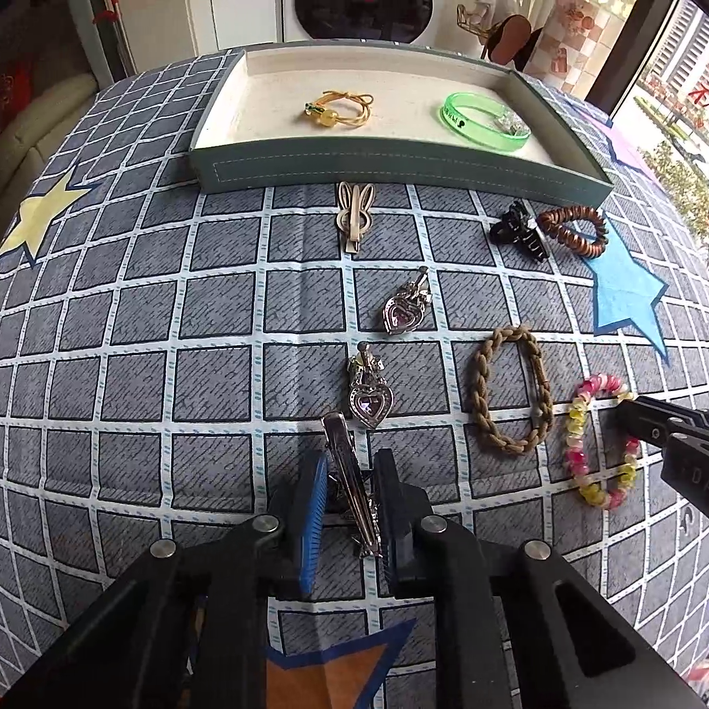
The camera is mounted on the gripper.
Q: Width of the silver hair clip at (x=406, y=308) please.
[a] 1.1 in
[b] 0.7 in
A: b
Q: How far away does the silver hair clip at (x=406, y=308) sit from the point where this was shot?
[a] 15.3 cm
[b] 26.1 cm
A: a
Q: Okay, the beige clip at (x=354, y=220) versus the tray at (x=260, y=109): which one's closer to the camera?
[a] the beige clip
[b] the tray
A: a
